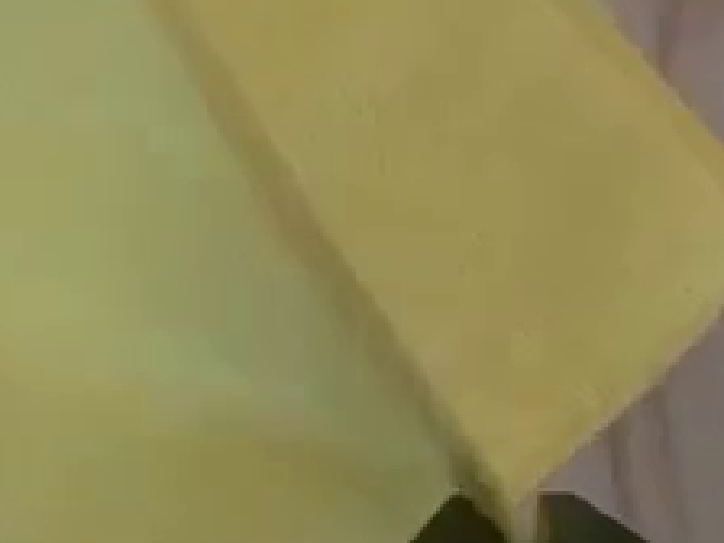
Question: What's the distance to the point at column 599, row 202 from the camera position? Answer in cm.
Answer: The depth is 18.5 cm.

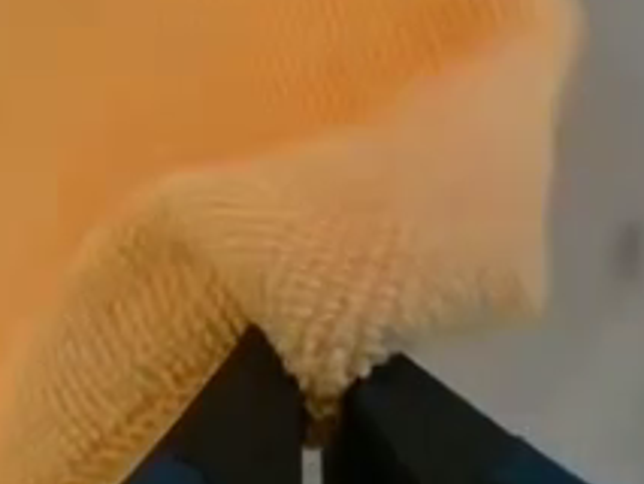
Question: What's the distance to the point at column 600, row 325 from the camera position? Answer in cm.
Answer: The depth is 17.8 cm.

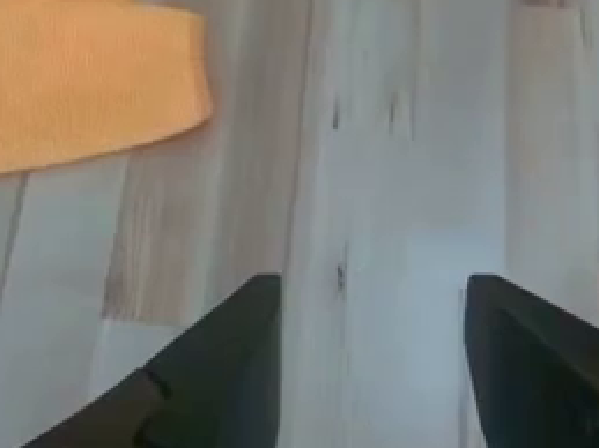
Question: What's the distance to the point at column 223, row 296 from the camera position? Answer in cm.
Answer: The depth is 33.3 cm.

